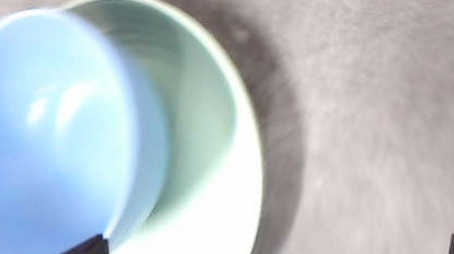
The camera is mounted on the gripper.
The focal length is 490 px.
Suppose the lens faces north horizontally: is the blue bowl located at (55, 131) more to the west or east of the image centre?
west
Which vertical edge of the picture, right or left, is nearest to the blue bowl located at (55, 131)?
left
